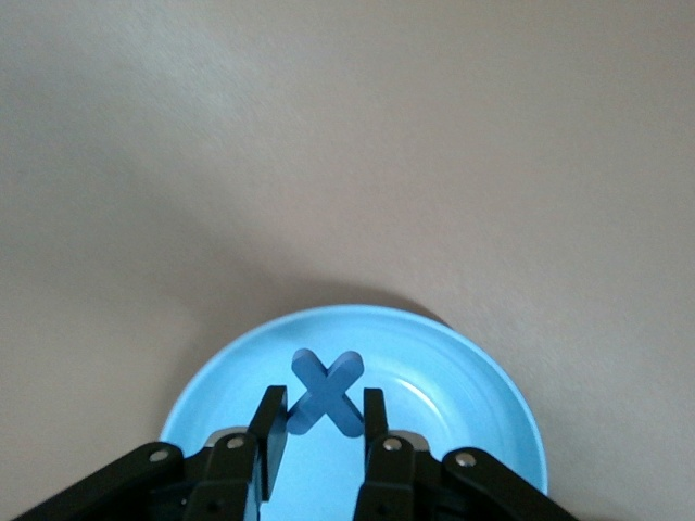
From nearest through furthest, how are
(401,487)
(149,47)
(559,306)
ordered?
(401,487) < (149,47) < (559,306)

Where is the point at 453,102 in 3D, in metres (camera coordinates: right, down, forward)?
(0.053, -0.085, 0.218)

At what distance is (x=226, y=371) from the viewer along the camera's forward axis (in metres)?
0.206

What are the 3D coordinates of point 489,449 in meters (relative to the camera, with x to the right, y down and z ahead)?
(0.075, 0.100, 0.226)

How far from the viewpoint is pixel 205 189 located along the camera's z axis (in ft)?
0.713

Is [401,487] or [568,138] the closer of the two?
[401,487]

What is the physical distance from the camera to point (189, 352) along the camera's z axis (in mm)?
226

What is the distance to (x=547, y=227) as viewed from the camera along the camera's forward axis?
22.7 centimetres

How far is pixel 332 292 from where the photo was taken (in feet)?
0.739

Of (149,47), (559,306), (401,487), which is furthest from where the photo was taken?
(559,306)

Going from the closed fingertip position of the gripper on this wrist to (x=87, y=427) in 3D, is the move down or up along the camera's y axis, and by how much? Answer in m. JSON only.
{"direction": "down", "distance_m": 0.026}

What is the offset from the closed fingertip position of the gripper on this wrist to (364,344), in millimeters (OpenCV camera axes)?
(17, -21, 54)

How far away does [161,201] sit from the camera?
21.7cm

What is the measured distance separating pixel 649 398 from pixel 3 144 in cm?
37.4

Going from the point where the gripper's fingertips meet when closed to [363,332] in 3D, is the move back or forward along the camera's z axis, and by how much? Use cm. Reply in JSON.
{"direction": "forward", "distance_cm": 5.0}

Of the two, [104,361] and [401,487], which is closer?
[401,487]

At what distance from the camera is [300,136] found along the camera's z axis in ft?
0.711

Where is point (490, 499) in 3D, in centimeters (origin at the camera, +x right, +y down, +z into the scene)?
(3.2, 5.3, 9.4)

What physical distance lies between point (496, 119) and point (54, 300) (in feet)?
0.825

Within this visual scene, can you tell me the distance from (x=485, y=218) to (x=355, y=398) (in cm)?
11.7

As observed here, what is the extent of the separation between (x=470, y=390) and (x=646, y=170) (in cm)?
15.2

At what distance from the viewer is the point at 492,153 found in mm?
222

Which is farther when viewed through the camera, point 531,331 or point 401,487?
point 531,331

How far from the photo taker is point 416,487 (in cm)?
10.5

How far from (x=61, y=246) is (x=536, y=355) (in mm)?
262

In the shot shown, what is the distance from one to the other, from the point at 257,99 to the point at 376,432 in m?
0.170

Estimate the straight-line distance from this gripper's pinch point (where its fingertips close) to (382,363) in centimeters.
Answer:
6.6
